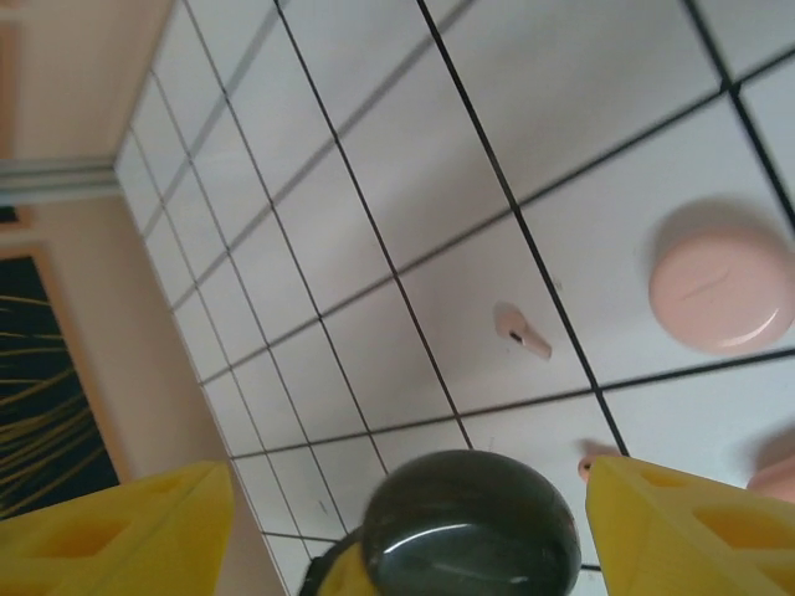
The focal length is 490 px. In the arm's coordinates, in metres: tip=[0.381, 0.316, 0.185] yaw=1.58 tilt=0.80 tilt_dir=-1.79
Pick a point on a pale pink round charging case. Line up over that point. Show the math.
Pale pink round charging case: pixel (722, 288)
Where the gripper would land: (444, 459)
Offset right in the picture ≈ 0.015 m
Offset up in the picture ≈ 0.010 m
Picture right, in the arm's axes = (cos(yaw), sin(yaw)) = (cos(1.58), sin(1.58)) = (-0.009, 1.000)
Picture up, in the arm's axes = (-sin(yaw), cos(yaw)) = (-1.000, -0.009)
Move = offset right × picture right + offset up × picture up = 0.015 × (-0.009, 1.000) + 0.010 × (-1.000, -0.009) = (-0.010, 0.015) m
Goal = tip + move = (0.381, 0.316) + (-0.010, 0.015) = (0.371, 0.331) m
Length of the move = √((-0.010)² + 0.015²) = 0.018 m
Lined up already (within 0.02 m)? 0.018 < 0.02, so yes
